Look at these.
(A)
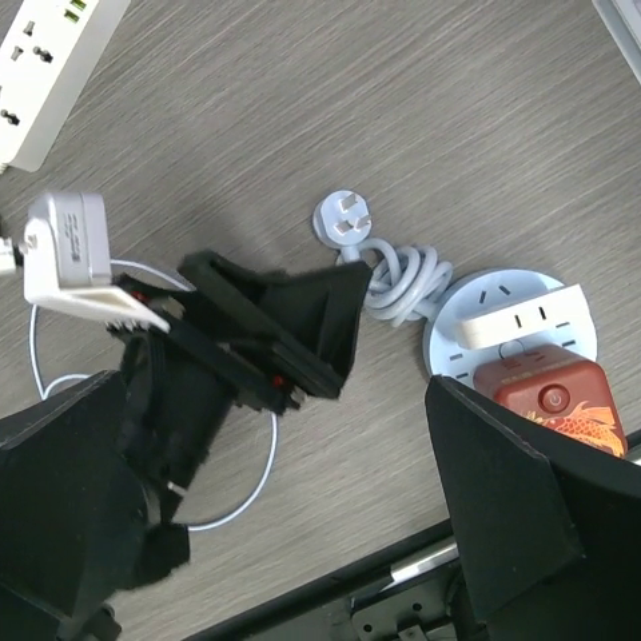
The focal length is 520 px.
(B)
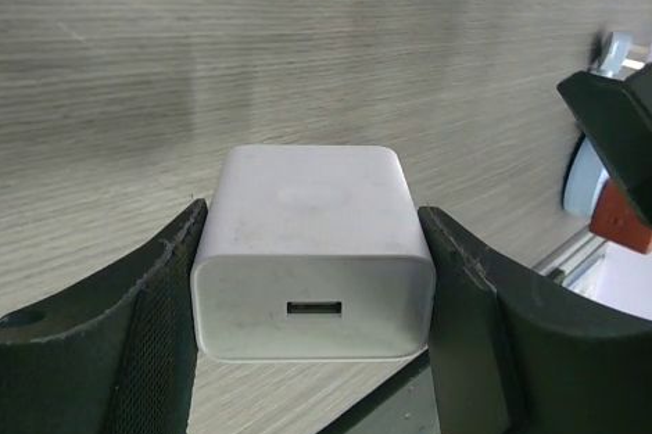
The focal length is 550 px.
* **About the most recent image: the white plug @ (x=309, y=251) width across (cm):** 4.7
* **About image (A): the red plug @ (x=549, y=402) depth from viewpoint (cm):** 26.6
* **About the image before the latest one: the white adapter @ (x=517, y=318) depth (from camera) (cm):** 26.4
